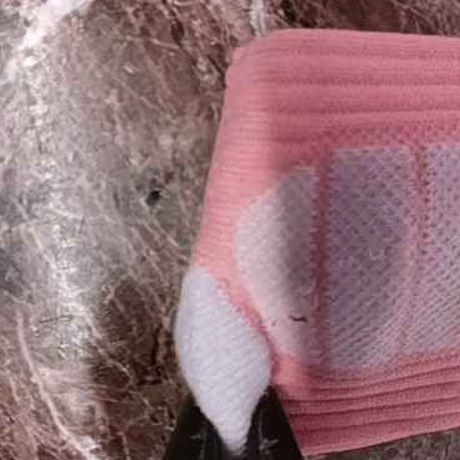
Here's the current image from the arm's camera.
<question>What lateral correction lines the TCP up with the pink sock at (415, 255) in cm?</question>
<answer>right by 3.3</answer>
